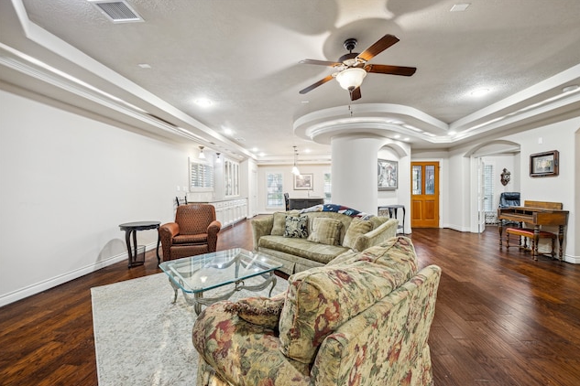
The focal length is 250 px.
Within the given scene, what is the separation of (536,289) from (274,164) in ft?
29.8

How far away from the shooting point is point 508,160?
26.2ft

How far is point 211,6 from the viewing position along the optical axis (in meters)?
1.98

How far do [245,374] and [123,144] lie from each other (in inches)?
180

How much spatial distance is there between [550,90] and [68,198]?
6.67 m

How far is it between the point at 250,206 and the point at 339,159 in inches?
214

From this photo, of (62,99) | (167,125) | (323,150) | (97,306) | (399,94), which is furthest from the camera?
(323,150)

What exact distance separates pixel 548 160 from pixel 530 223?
1153 mm

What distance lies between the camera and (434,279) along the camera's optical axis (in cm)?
131

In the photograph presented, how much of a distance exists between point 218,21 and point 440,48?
223 cm

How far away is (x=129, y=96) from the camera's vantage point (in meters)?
3.37

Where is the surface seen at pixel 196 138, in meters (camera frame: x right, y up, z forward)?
(-2.18, 1.27, 5.78)

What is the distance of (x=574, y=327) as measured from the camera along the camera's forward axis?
85.5 inches

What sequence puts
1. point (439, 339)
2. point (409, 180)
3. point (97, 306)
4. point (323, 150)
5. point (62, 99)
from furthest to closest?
point (323, 150) → point (409, 180) → point (62, 99) → point (97, 306) → point (439, 339)

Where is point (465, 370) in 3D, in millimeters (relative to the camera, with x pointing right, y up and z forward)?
(1192, -1207, 1688)

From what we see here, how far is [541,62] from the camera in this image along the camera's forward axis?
289cm

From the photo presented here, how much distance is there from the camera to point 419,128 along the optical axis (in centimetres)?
538

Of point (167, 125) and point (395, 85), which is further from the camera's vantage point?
point (167, 125)

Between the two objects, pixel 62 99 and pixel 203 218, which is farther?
pixel 203 218

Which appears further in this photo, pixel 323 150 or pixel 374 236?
pixel 323 150

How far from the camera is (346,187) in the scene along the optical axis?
5385 mm

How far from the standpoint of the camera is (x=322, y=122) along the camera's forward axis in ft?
16.0

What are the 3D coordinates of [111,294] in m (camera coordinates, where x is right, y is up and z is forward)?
(-2.06, -1.18, 2.87)
